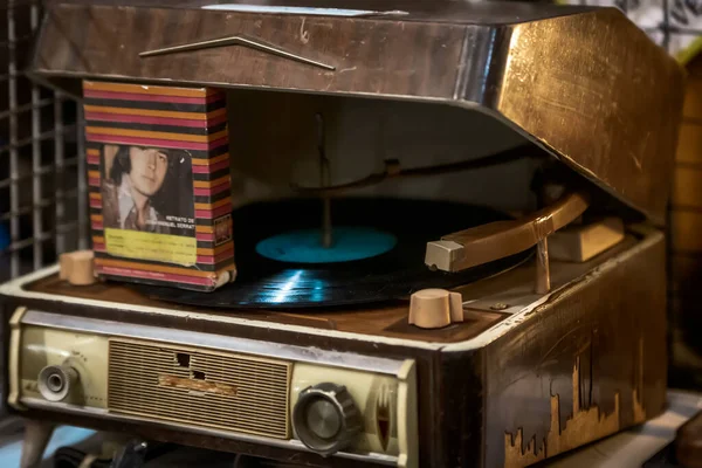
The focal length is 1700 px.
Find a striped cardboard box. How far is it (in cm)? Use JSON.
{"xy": [160, 184], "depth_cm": 114.6}
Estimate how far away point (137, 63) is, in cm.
113.3
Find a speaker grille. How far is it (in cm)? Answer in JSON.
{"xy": [199, 389], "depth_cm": 111.7}
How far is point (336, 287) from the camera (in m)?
1.136
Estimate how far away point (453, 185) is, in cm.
137.4
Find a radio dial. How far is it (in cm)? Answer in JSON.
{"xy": [327, 418], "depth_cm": 106.9}
